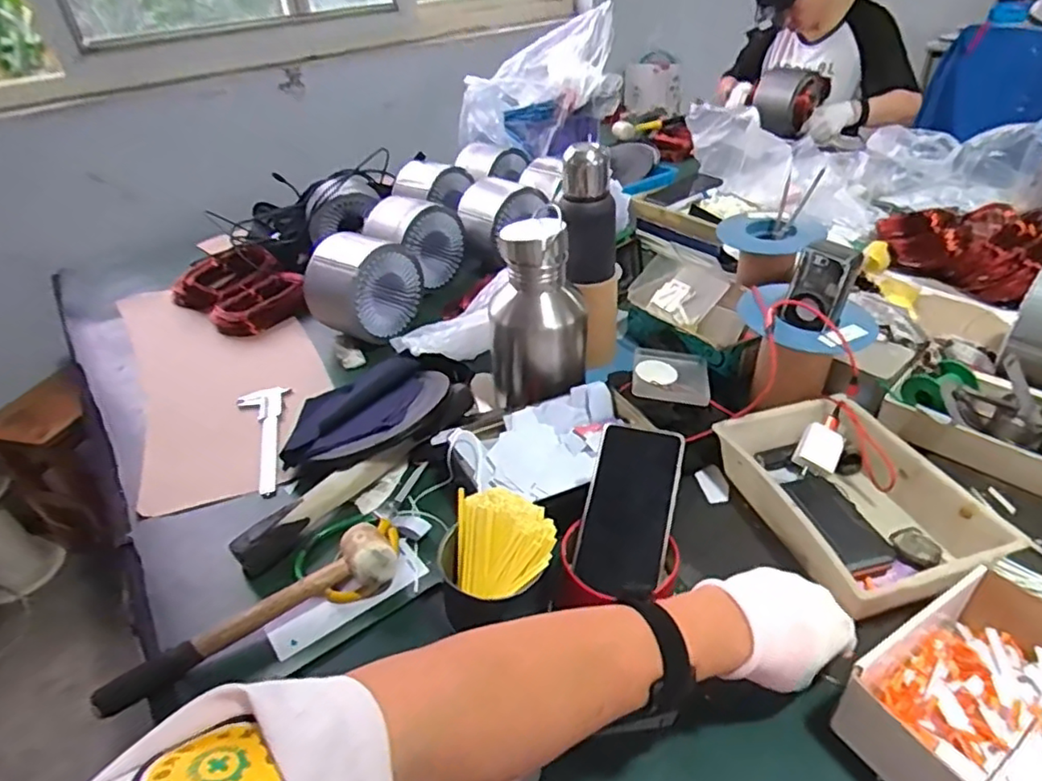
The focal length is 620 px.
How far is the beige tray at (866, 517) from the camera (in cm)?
63.0
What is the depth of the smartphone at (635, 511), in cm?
57.0
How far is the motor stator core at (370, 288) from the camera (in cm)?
99.1
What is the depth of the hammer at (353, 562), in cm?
56.1
